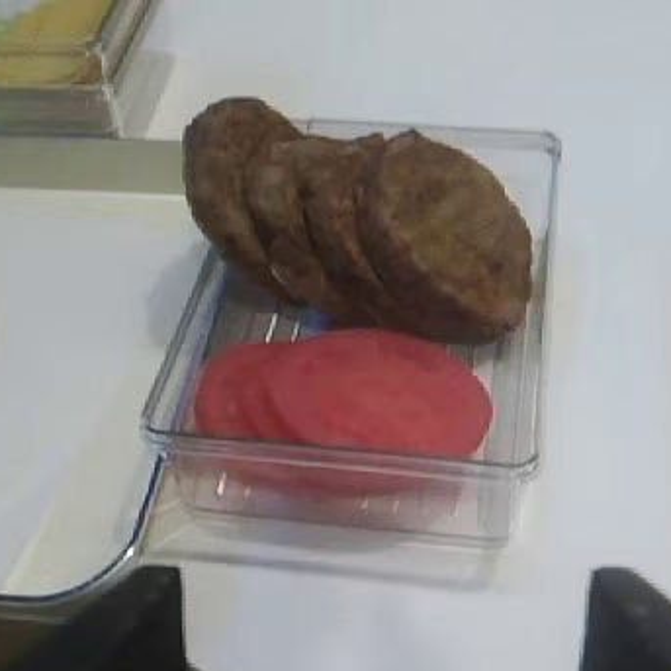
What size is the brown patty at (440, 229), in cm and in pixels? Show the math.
Actual size ~ 9.1 cm
Opposite edges: (394, 137), (494, 336)
Apparent size = sqrt((494 - 394)**2 + (336 - 137)**2) = 223 px
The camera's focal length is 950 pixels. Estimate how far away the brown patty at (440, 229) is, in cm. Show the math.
Depth = focal length * actual size / apparent size = 950 * 9.1 / 223 = 38.8 cm
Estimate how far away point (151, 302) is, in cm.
42.2
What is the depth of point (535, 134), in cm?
42.3
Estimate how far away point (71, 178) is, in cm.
47.4
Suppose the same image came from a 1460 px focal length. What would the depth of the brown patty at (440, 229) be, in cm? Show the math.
Depth = focal length * actual size / apparent size = 1460 * 9.1 / 223 = 59.6 cm
